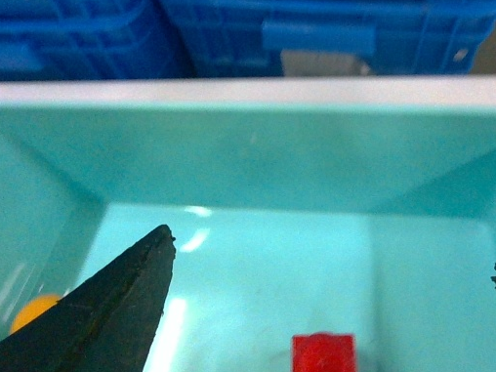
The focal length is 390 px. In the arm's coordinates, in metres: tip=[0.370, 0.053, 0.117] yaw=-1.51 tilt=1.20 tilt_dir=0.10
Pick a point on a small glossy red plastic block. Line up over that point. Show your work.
Small glossy red plastic block: pixel (323, 353)
Where the gripper would land: (339, 345)
Gap right in the image ≈ -0.008 m
Gap up in the image ≈ -0.004 m
Image right, in the arm's axes = (cos(yaw), sin(yaw)) = (cos(-1.51), sin(-1.51)) = (0.061, -0.998)
Image up, in the arm's axes = (-sin(yaw), cos(yaw)) = (0.998, 0.061)
Move = gap right · image right + gap up · image up = -0.008 · (0.061, -0.998) + (-0.004) · (0.998, 0.061) = (-0.004, 0.008) m
New position = tip + move = (0.370, 0.053) + (-0.004, 0.008) = (0.366, 0.061) m
Length of the move = √((-0.004)² + 0.008²) = 0.009 m
Lined up before moving (within 0.02 m)? 0.009 < 0.02, so yes
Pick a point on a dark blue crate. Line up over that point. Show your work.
Dark blue crate: pixel (236, 36)
Where the gripper would land: (339, 345)
Gap right in the image ≈ -0.091 m
Gap up in the image ≈ 0.283 m
Image right, in the arm's axes = (cos(yaw), sin(yaw)) = (cos(-1.51), sin(-1.51)) = (0.061, -0.998)
Image up, in the arm's axes = (-sin(yaw), cos(yaw)) = (0.998, 0.061)
Move = gap right · image right + gap up · image up = -0.091 · (0.061, -0.998) + 0.283 · (0.998, 0.061) = (0.277, 0.108) m
New position = tip + move = (0.370, 0.053) + (0.277, 0.108) = (0.647, 0.161) m
Length of the move = √(0.277² + 0.108²) = 0.297 m
Lined up before moving (within 0.02 m)? 0.297 ≥ 0.02, so no
